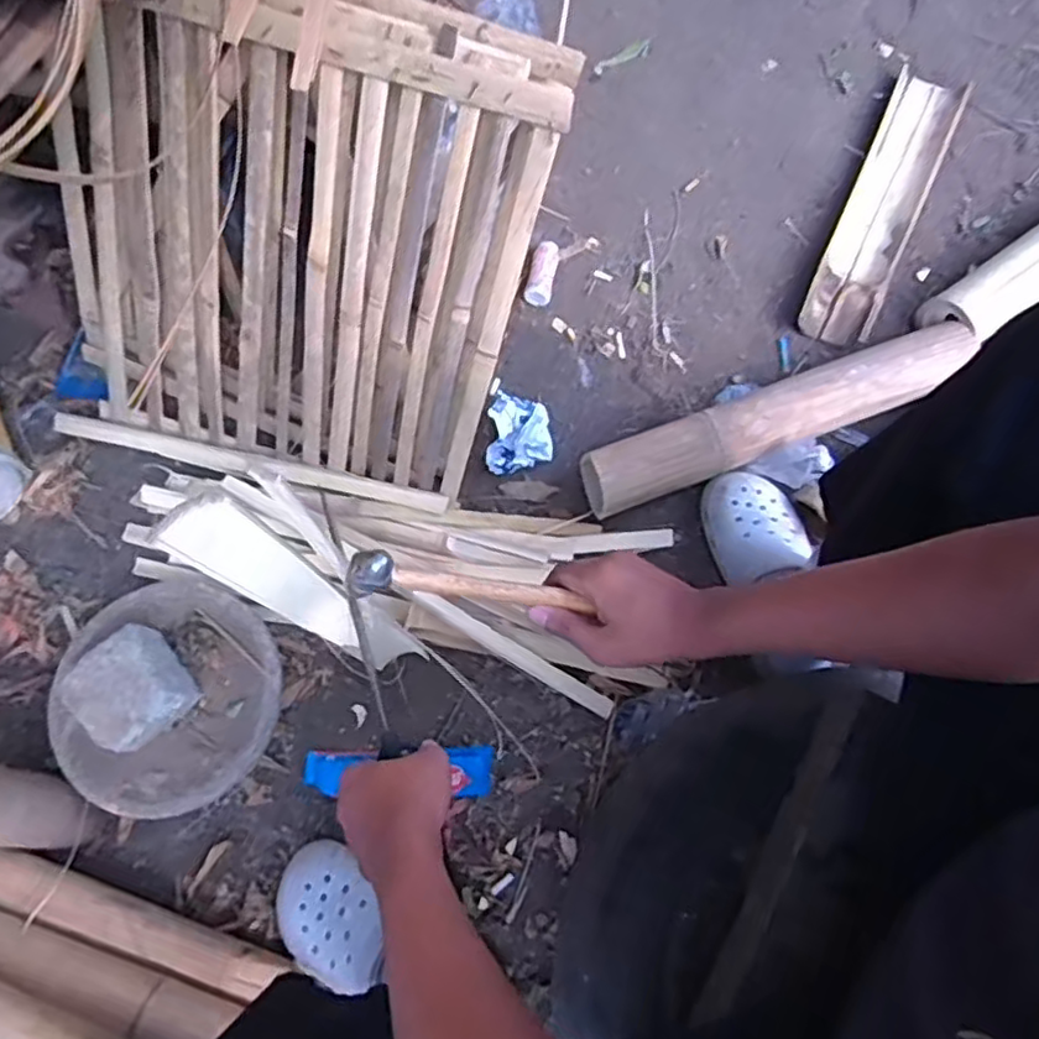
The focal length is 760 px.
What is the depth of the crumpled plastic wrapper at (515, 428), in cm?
98.4
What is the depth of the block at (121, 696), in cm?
82.9
